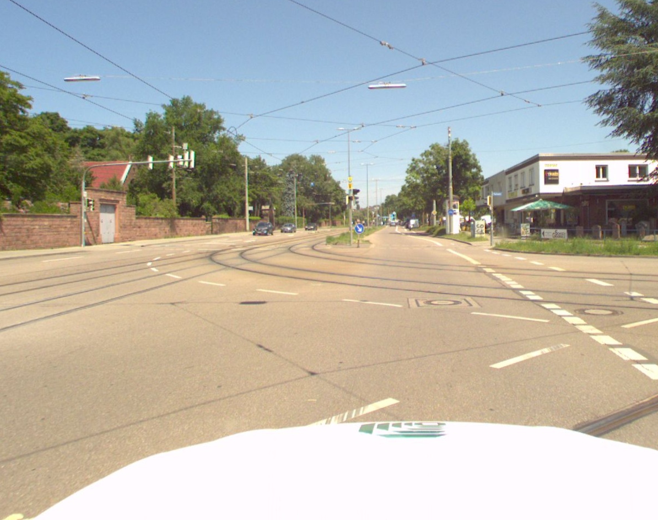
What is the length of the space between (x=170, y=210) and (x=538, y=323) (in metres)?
47.9

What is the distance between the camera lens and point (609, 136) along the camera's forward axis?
31.3 meters

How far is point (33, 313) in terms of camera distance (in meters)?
9.70

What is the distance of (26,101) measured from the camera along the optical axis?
38.2 meters

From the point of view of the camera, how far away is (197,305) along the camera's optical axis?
980 cm

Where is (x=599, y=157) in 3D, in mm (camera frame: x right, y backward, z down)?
(22695, -41548, -8331)

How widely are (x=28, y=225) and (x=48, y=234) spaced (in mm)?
1885

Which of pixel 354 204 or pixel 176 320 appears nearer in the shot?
pixel 176 320

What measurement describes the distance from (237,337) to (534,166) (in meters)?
43.2

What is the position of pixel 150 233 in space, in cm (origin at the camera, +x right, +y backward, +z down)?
(-1483, -4787, -235)

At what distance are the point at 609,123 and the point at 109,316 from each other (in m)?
31.4

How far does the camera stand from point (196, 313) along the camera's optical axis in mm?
8928

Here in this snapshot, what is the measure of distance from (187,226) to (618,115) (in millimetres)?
41086

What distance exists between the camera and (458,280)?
43.0 feet

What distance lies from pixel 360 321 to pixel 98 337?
3401 mm

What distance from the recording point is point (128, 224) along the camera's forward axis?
44111 millimetres

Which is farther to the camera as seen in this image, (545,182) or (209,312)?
(545,182)

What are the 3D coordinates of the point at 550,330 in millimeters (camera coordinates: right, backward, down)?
(2971, -6850, 919)

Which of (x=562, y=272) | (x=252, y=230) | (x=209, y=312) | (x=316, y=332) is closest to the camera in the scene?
(x=316, y=332)

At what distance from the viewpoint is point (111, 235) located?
138 feet

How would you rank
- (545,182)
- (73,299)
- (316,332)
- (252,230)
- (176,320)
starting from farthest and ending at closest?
(252,230) → (545,182) → (73,299) → (176,320) → (316,332)

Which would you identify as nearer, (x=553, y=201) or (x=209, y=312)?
(x=209, y=312)

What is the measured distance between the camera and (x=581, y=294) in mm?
10408
